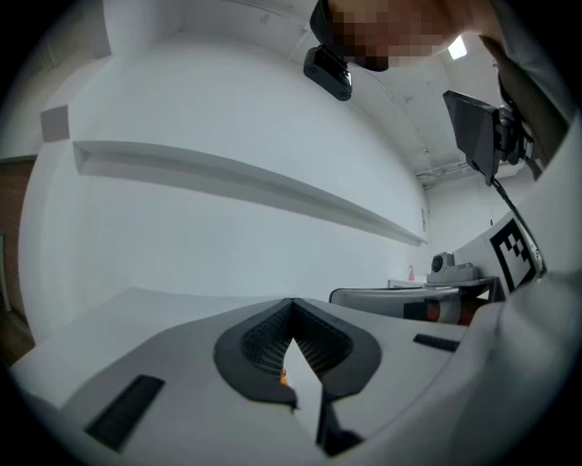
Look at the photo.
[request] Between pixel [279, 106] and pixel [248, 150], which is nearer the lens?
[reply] pixel [248, 150]
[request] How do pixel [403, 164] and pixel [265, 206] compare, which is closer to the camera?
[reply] pixel [265, 206]
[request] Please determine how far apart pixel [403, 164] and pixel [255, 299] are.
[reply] 3.124 meters
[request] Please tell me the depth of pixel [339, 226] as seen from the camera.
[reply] 1.193 meters
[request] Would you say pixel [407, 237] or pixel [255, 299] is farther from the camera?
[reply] pixel [407, 237]
